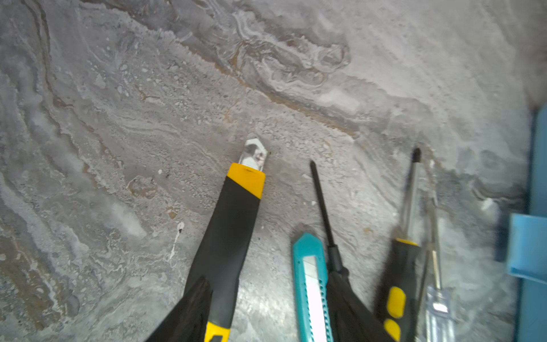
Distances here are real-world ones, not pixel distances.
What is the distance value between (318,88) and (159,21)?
139 millimetres

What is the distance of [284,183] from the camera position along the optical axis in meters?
0.16

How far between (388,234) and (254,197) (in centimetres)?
11.9

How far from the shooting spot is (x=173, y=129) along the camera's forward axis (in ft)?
0.50

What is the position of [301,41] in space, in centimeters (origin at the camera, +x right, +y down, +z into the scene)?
(2.9, -10.8, 16.4)

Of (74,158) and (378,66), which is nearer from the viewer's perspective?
(74,158)

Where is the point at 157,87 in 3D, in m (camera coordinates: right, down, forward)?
(-0.088, -0.067, 0.153)

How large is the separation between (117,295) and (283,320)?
0.13 m

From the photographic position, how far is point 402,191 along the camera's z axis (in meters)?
0.17

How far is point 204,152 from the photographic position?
155 mm

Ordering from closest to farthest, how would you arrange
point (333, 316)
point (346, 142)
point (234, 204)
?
point (333, 316), point (234, 204), point (346, 142)

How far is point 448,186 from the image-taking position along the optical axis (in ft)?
0.56

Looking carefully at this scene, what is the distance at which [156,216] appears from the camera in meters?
0.15

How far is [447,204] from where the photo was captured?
0.17 m

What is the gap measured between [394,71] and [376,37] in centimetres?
3.2

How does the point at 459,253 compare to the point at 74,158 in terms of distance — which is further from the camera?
the point at 459,253

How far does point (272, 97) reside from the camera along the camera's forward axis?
160mm

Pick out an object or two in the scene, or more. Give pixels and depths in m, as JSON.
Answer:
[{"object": "black-and-yellow knife", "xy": [228, 236], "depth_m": 0.139}, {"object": "worktop", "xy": [118, 118], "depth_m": 0.150}, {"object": "teal cutter", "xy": [310, 281], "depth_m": 0.147}]
